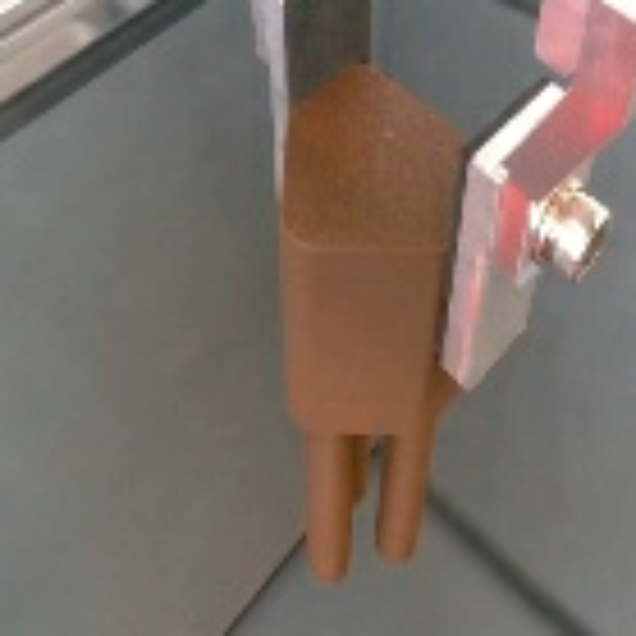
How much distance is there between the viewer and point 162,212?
0.37 metres

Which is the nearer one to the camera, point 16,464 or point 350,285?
point 350,285

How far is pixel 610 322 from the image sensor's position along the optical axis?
0.36m

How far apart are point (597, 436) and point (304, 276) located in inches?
10.80

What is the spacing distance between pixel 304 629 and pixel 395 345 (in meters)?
0.27

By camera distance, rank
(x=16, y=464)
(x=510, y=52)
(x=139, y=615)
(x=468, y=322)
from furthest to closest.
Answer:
(x=510, y=52)
(x=139, y=615)
(x=16, y=464)
(x=468, y=322)

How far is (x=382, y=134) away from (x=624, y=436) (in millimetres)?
262

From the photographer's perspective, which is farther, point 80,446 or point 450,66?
point 450,66

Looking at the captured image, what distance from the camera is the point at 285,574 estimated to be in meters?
0.39

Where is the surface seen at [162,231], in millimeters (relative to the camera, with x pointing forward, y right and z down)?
(365, -77, -32)

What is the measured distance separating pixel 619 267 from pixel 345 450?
0.794 ft

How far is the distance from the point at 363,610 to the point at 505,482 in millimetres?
92

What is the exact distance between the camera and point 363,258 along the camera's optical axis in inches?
4.88

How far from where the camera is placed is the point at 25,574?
321 mm

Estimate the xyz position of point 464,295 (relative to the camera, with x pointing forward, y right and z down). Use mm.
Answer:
(122, 25, -3)

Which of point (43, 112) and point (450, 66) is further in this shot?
point (450, 66)

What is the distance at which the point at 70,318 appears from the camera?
1.116ft

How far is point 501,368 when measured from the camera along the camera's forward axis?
1.262 ft

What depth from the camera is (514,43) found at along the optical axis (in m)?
0.40

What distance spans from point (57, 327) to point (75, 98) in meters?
0.08

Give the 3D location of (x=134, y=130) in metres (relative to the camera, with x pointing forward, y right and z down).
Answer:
(0.362, -0.089, -0.068)

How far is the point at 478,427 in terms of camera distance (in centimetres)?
38.8

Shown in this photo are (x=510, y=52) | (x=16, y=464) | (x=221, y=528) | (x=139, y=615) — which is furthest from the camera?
(x=510, y=52)
